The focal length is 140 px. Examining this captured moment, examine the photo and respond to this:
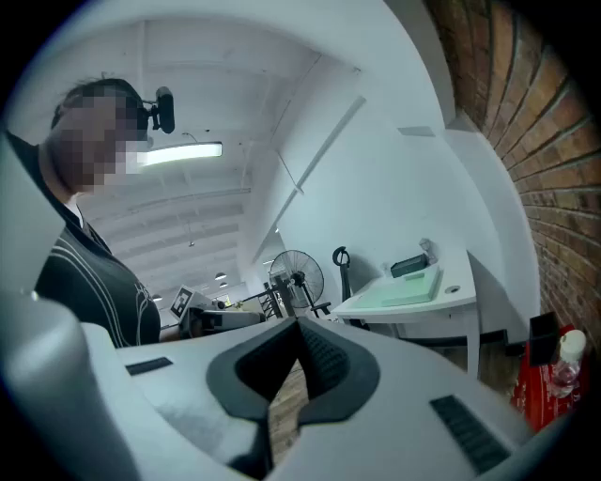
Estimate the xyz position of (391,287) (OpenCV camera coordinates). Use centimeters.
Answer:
(57.7, 28.3, 79.2)

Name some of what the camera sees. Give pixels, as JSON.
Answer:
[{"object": "desk", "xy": [441, 292]}]

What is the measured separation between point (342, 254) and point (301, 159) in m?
1.209

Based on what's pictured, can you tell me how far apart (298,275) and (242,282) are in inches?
163.42

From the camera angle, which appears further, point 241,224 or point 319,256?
point 241,224

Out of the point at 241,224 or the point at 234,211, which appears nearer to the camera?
the point at 234,211

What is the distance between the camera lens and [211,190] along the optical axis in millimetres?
2547

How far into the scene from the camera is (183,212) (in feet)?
9.733

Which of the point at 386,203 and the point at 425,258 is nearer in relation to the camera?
the point at 425,258

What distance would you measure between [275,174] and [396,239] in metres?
1.935

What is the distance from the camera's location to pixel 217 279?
4.843 m

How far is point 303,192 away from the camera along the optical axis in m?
1.757

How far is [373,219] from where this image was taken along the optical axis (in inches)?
43.58

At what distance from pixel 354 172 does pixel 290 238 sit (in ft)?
4.674

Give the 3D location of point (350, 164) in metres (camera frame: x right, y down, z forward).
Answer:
(0.452, -0.703, 1.144)

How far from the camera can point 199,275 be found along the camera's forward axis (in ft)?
15.688

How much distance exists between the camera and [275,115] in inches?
66.79

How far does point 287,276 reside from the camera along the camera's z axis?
6.094ft
